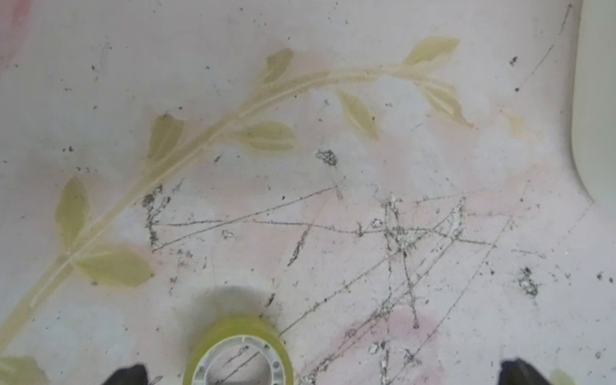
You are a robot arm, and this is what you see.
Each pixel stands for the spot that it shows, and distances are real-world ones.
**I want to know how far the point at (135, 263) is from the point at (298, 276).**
2.7 inches.

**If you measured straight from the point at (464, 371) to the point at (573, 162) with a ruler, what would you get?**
4.2 inches.

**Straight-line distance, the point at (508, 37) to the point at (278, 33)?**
4.5 inches.

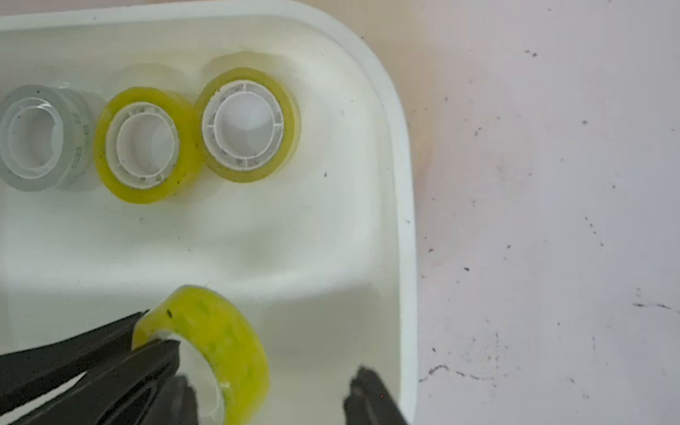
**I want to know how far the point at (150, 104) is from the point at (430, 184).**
5.1 inches.

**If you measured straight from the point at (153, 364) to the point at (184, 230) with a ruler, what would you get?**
3.7 inches.

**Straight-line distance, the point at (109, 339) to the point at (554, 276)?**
7.0 inches.

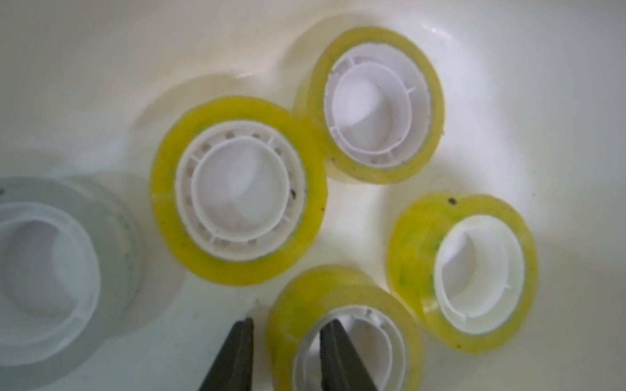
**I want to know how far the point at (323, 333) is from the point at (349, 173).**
1.8 inches.

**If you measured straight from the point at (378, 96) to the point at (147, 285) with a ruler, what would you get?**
3.8 inches.

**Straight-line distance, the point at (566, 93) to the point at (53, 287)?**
7.7 inches.

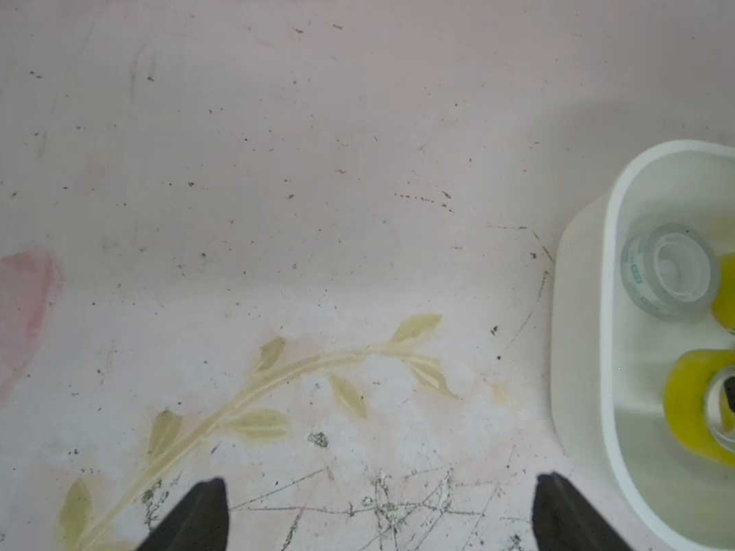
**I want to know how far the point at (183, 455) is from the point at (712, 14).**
16.1 inches.

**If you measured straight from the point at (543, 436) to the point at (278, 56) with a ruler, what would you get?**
9.4 inches.

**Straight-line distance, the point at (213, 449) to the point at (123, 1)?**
8.9 inches.

